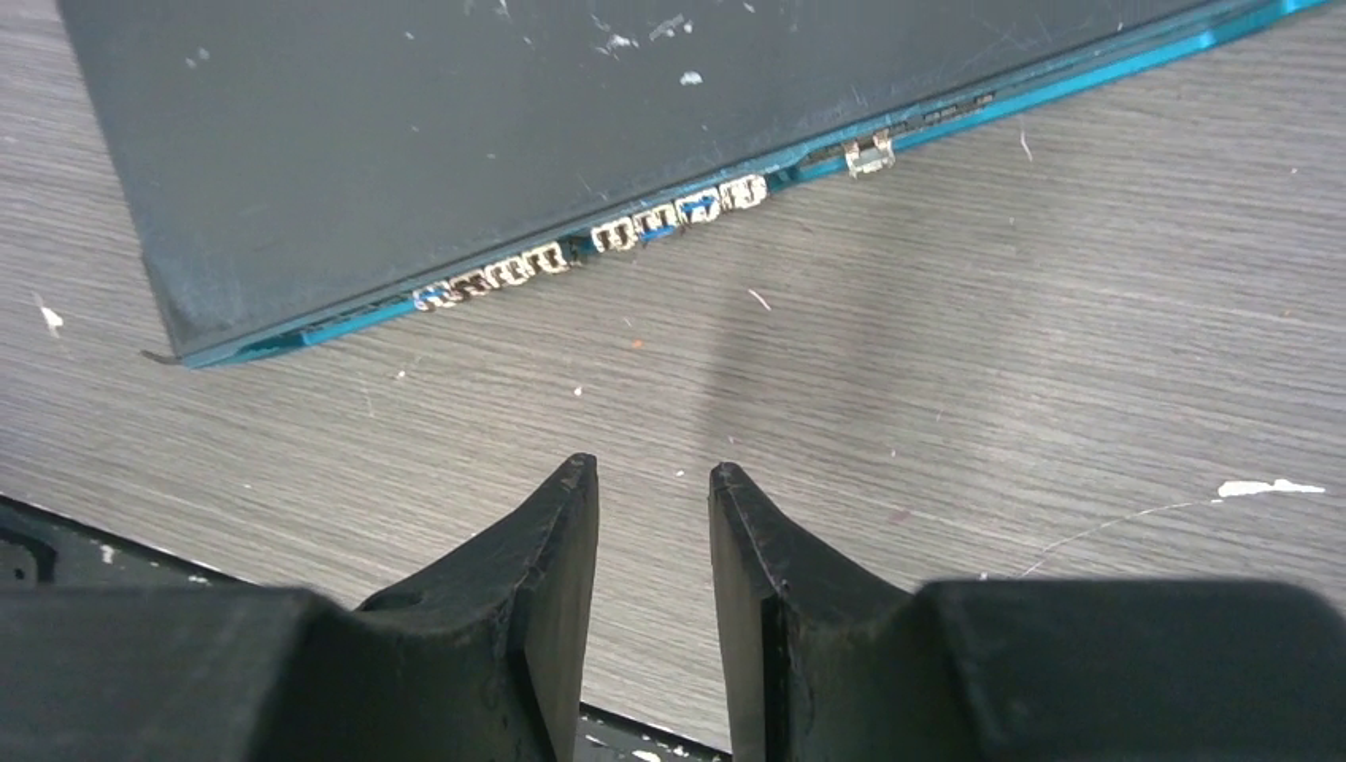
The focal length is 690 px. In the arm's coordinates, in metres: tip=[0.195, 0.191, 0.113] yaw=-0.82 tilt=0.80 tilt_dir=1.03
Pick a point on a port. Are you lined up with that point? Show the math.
Port: pixel (740, 191)
Where the gripper would land if lowered straight down: (731, 407)
Offset right in the image ≈ 0.007 m
Offset up in the image ≈ 0.070 m
Image right, in the arm's axes = (cos(yaw), sin(yaw)) = (cos(-0.82), sin(-0.82)) = (0.682, -0.731)
Image up, in the arm's axes = (-sin(yaw), cos(yaw)) = (0.731, 0.682)
Move = offset right · image right + offset up · image up = 0.007 · (0.682, -0.731) + 0.070 · (0.731, 0.682) = (0.056, 0.043) m
Target = tip + move = (0.195, 0.191) + (0.056, 0.043) = (0.251, 0.234) m
Distance to move = √(0.056² + 0.043²) = 0.071 m
Lined up (within 0.02 m)? 0.071 ≥ 0.02, so no
